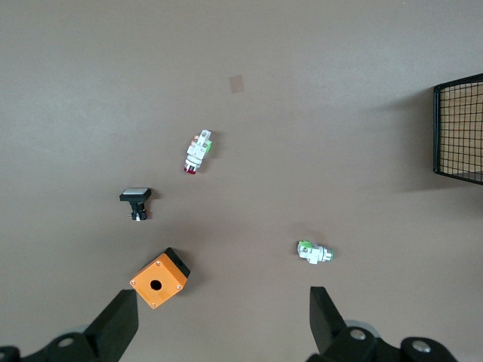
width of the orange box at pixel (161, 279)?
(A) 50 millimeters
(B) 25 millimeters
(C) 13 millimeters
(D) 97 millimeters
(D) 97 millimeters
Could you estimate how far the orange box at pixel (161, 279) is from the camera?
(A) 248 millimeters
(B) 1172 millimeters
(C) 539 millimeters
(C) 539 millimeters
